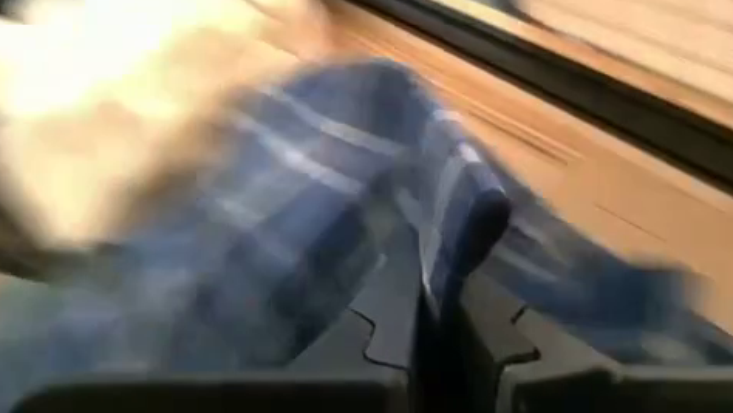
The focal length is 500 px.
(1) From where this photo was taken, how far away is the spot at pixel [610, 105]? A rough figure will do.
Solution: 10 in
(2) What distance is the spot at pixel [640, 319] from the camera at? A rough figure will do.
Solution: 8 in
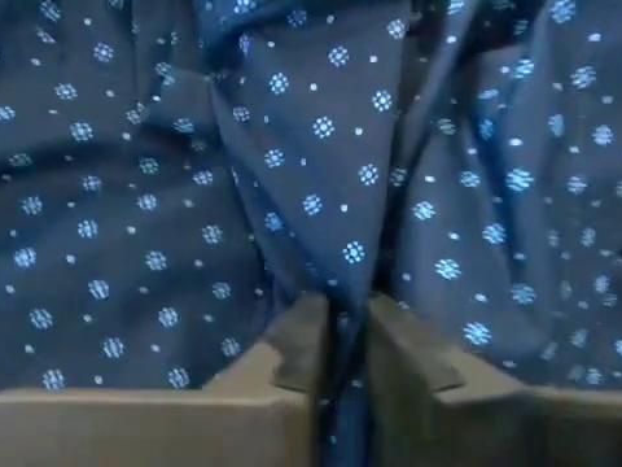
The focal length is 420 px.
(3) From where this photo was taken, how far away is the spot at pixel [153, 167]? A rough figure will do.
Solution: 5 in
(4) What distance is the spot at pixel [130, 339] from the camera at? A rough figure will do.
Solution: 4 in
